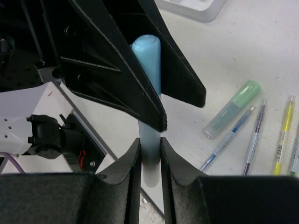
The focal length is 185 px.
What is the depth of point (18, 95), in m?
0.600
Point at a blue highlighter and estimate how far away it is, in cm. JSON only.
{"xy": [148, 53], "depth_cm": 9.2}
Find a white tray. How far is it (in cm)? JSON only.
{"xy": [198, 11], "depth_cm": 35.0}
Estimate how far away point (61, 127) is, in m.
0.488
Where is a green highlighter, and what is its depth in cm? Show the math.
Location: (232, 109)
Edges: (207, 137), (257, 82)
Apparent span = sqrt((257 - 207)**2 + (137 - 82)**2) = 74 px
Physical span ~ 12.0 cm
Distance = focal length * physical span / apparent span = 185 * 12.0 / 74 = 30.0 cm
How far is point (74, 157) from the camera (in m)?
0.499
